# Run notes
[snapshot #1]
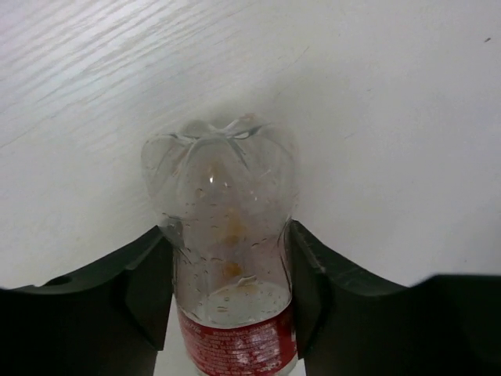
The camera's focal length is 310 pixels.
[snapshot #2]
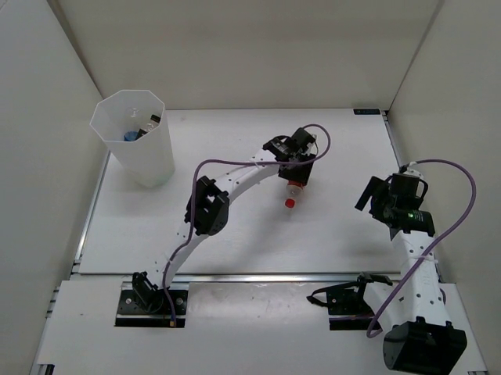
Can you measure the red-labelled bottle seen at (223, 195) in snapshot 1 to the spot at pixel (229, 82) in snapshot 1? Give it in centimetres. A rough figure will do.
Approx. 8 centimetres
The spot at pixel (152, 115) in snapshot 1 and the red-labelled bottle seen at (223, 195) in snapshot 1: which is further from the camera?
The spot at pixel (152, 115) in snapshot 1
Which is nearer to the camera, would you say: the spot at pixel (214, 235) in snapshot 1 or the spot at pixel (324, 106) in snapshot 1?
The spot at pixel (214, 235) in snapshot 1
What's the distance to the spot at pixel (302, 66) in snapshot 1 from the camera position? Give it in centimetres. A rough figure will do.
Approx. 17 centimetres
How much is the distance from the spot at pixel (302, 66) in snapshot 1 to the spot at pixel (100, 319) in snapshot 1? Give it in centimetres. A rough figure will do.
Approx. 16 centimetres
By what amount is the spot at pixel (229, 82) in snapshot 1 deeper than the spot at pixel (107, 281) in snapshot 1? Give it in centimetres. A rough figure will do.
Approx. 9 centimetres
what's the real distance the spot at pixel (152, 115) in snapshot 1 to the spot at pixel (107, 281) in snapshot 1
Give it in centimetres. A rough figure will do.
Approx. 11 centimetres
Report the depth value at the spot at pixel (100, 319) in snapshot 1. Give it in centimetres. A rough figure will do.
Approx. 7 centimetres
